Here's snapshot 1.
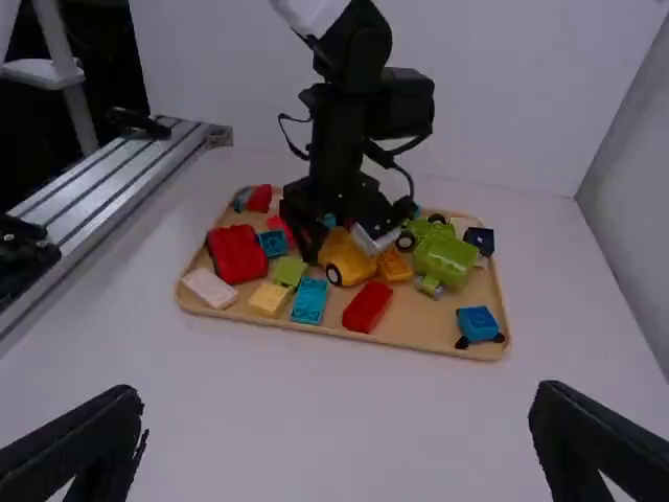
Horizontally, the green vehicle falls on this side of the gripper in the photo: right
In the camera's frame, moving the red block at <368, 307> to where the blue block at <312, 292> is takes 6.2 centimetres left, 1.6 centimetres up and 1.5 centimetres forward.
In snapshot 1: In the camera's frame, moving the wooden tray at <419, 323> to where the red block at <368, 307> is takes 5.9 centimetres left, 2.0 centimetres up and 1.7 centimetres back.
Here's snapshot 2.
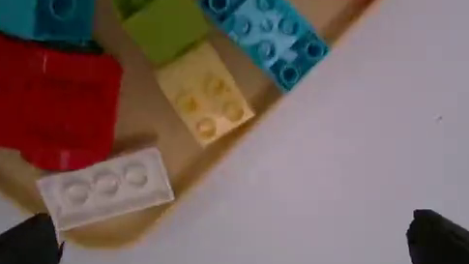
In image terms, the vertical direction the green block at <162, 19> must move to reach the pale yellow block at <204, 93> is down.
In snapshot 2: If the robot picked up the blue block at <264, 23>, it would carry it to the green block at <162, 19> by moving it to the left in the frame.
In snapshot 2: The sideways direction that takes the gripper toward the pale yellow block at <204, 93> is left.
